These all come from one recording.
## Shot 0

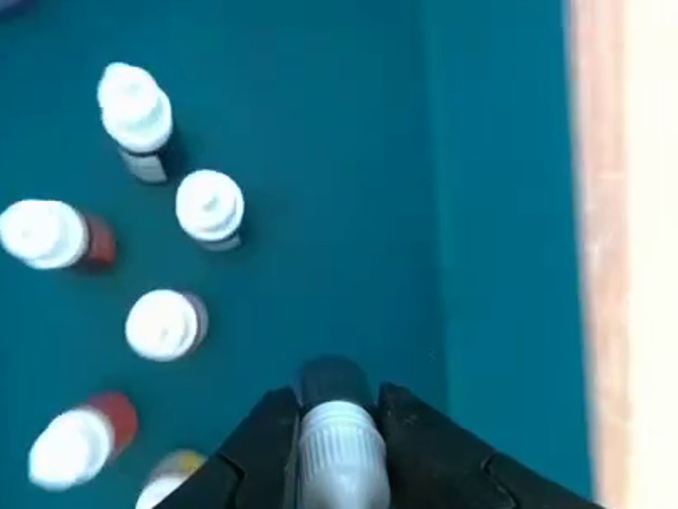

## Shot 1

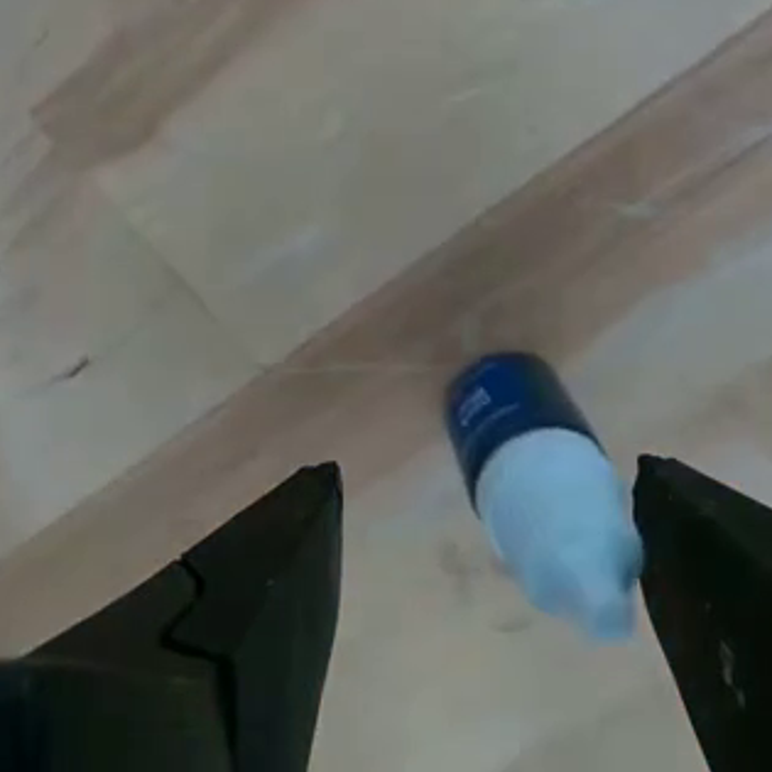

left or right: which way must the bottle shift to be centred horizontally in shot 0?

right

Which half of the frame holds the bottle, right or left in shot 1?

right

